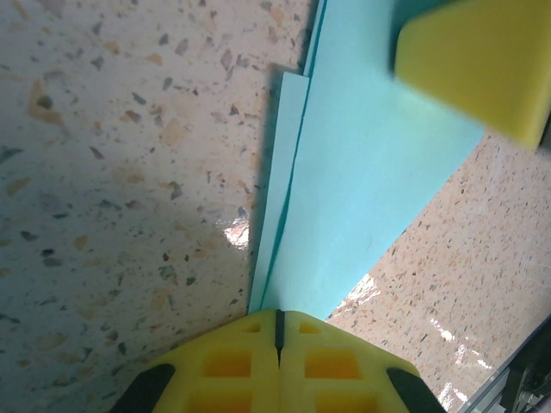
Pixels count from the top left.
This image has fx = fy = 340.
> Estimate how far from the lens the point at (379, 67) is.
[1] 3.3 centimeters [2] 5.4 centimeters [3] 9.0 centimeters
[3]
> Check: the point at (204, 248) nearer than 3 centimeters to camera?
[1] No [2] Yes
[1]
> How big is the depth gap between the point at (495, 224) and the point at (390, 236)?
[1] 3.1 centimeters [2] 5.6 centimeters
[2]
